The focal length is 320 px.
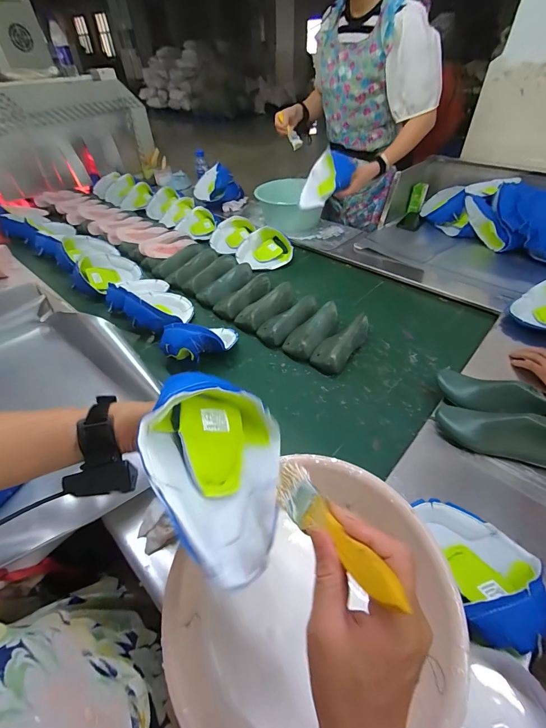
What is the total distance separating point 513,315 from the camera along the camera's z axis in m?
0.894

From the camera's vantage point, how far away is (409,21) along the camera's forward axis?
0.950 metres

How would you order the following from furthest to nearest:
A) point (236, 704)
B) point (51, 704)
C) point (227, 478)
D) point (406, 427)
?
point (406, 427)
point (236, 704)
point (227, 478)
point (51, 704)

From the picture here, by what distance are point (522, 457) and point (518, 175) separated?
1.250 meters

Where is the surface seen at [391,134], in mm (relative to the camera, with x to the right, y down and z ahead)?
(440, -849, 1202)

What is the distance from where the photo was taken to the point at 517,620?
380 millimetres

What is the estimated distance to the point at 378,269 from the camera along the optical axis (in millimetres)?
1191

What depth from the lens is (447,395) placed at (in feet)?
2.286

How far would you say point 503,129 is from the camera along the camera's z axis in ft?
4.279

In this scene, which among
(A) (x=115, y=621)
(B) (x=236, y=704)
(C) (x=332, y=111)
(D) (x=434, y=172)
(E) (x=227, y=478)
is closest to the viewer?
(E) (x=227, y=478)

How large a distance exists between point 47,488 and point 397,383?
0.734 meters

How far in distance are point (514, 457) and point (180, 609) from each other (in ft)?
1.954

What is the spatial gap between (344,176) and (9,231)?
1.453m

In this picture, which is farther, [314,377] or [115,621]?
[314,377]

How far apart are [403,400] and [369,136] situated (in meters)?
1.063

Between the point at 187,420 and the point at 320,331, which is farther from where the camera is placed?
the point at 320,331

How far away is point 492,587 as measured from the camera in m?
0.424

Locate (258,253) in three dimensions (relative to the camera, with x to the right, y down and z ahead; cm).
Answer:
(-5.5, -42.3, 123.8)

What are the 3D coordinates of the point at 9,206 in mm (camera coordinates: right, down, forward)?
(-1393, -830, 1711)

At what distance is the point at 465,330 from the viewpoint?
89.5cm

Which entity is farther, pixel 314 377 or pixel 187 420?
pixel 314 377

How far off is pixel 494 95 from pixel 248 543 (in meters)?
1.750

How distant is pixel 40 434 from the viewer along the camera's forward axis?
343 mm
